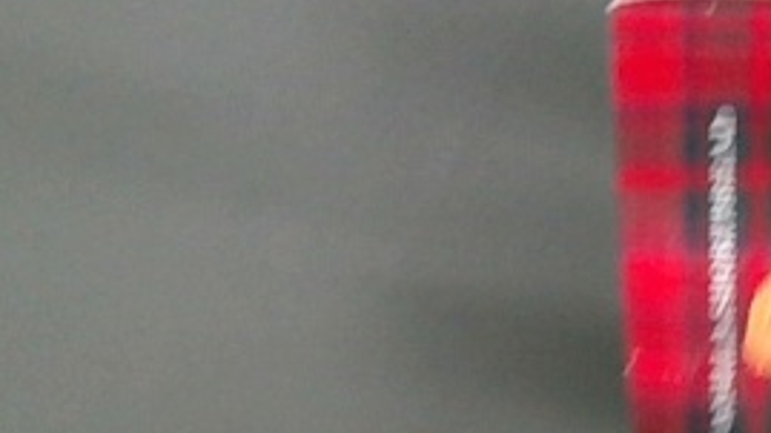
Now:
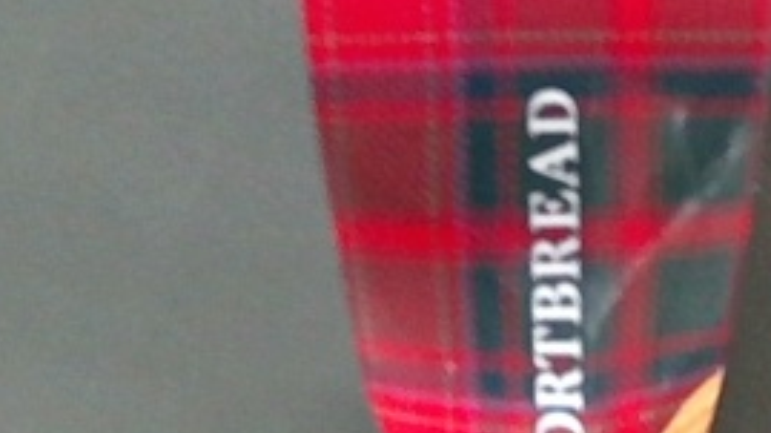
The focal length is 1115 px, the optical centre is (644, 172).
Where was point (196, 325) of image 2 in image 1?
[443, 252]
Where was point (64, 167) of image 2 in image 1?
[360, 146]
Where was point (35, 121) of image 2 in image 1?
[343, 115]
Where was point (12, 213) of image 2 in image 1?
[321, 177]
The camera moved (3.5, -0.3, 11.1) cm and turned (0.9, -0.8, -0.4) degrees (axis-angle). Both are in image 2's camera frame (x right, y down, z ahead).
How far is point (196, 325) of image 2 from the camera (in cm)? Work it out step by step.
In image 1: (443, 252)
Lens distortion: small
Without the rotation = (443, 252) rotated by (-0.9, 0.8, 0.4) degrees = (458, 268)
Disparity in x = 458 − 196 = 262 px
Pixels from centre = 458 − 644 = -186 px
Depth = (focal length × move right − pixels from centre × move ahead) ÷ disparity = (1115 × 3.5 − (-186) × 11.1) ÷ 262 = (3902.5 − (-2064.6)) ÷ 262 = 5967.1 ÷ 262 = 22.8 cm
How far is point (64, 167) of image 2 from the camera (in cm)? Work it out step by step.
In image 1: (360, 146)
Lens distortion: small
Without the rotation = (360, 146) rotated by (-0.9, 0.8, 0.4) degrees = (377, 162)
Disparity in x = 377 − 64 = 313 px
Pixels from centre = 377 − 644 = -267 px
Depth = (focal length × move right − pixels from centre × move ahead) ÷ disparity = (1115 × 3.5 − (-267) × 11.1) ÷ 313 = (3902.5 − (-2963.7)) ÷ 313 = 6866.2 ÷ 313 = 21.9 cm
